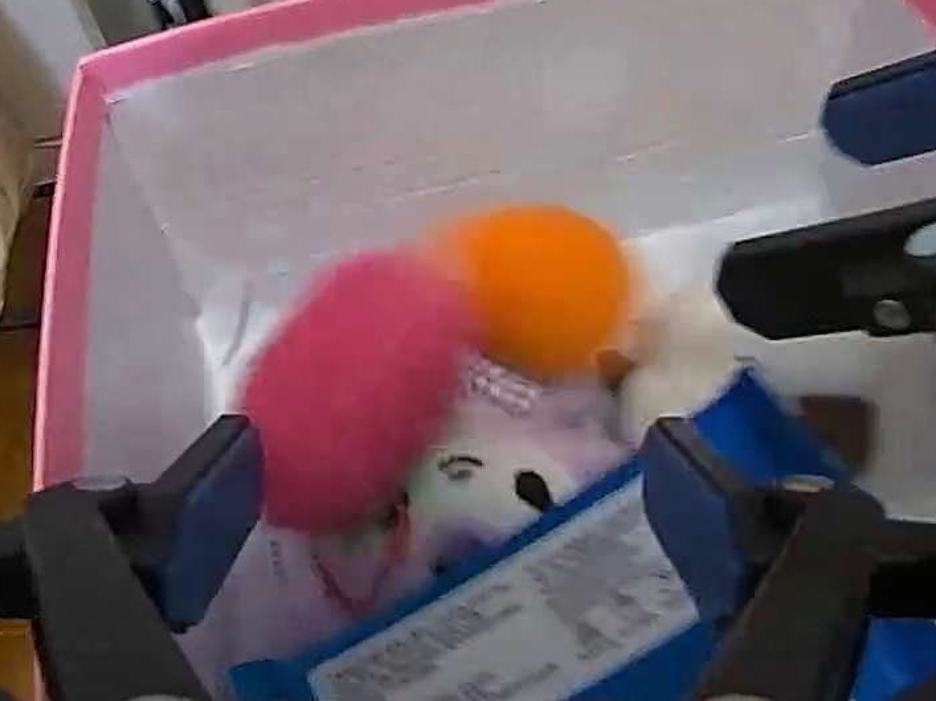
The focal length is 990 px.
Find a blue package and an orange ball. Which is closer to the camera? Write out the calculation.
Blue package: at (518, 623), depth ≈ 18.2 cm
Orange ball: at (544, 292), depth ≈ 22.1 cm
Comparison: 18.2 < 22.1
Answer: blue package
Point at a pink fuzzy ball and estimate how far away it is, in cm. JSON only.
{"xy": [352, 378], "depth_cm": 19.8}
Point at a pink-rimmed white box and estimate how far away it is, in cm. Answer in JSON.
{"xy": [306, 15], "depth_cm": 22.9}
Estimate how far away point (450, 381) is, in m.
0.216
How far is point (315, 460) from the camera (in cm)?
19.3
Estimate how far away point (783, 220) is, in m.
0.298
